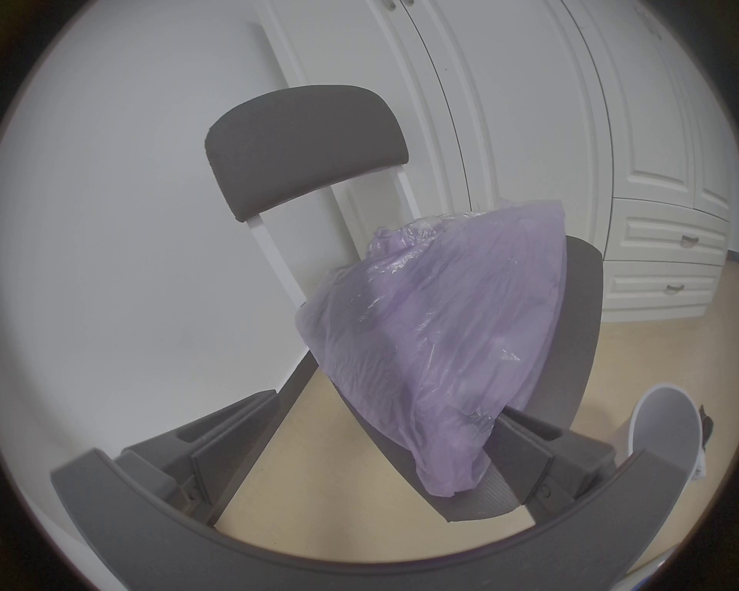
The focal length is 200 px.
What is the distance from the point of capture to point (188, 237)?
1.358 ft

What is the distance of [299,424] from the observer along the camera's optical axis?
60.1 centimetres

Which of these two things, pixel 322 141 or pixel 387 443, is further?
pixel 322 141

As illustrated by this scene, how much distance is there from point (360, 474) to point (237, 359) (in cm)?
48.6

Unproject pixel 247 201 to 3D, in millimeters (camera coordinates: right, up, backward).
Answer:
(-184, 143, -255)

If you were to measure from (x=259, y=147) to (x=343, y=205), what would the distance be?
38.9 cm

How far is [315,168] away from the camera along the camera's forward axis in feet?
0.976

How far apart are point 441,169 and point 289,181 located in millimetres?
374

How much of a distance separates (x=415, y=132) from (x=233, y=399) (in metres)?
0.907

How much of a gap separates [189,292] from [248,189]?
37.8 cm

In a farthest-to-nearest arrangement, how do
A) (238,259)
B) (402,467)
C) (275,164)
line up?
(238,259) → (275,164) → (402,467)

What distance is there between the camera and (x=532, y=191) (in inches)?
14.43

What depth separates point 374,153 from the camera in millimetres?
345

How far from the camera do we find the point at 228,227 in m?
0.511

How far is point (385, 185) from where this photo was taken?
1.684 feet

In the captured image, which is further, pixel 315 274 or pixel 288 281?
pixel 315 274

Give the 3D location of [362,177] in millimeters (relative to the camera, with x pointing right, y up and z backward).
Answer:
(-20, 345, -527)

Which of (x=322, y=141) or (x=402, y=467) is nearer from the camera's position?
(x=402, y=467)

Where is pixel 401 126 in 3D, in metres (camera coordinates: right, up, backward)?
(0.080, 0.424, -0.402)

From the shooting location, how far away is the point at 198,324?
44.2 cm

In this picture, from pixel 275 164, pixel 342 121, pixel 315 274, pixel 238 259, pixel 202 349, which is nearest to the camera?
pixel 275 164

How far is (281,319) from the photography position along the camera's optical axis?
2.234ft

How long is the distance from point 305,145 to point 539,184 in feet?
1.714
